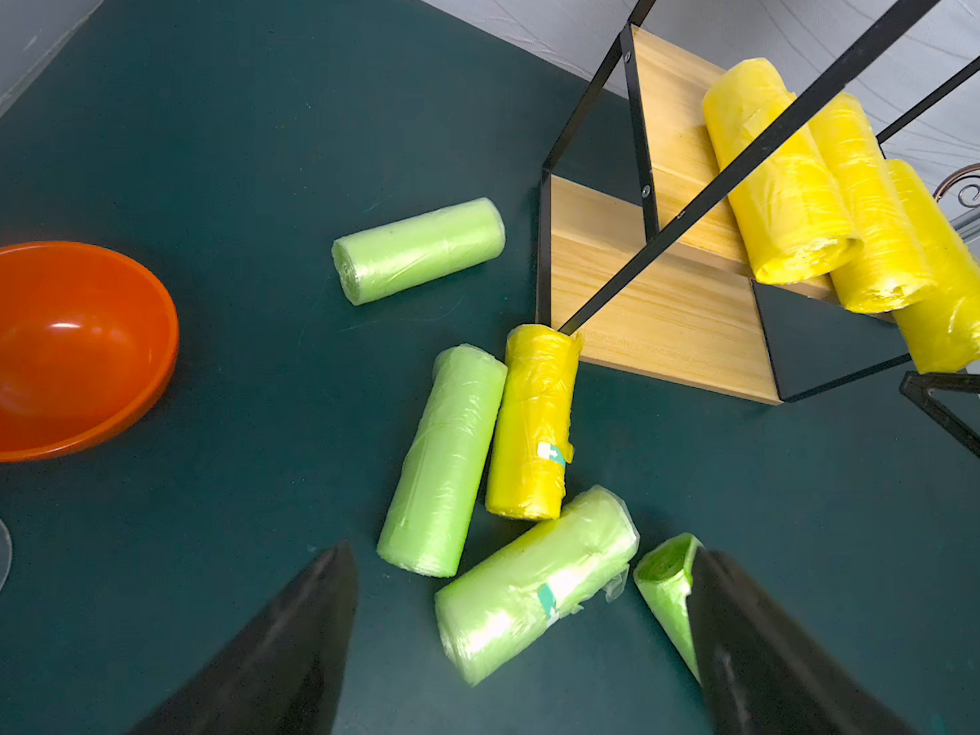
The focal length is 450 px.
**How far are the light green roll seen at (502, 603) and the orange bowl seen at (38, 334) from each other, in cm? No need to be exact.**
It comes to 31 cm.

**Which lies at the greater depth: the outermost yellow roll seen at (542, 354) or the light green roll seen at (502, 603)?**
the outermost yellow roll

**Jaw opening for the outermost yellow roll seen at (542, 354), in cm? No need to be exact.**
It's about 5 cm across.

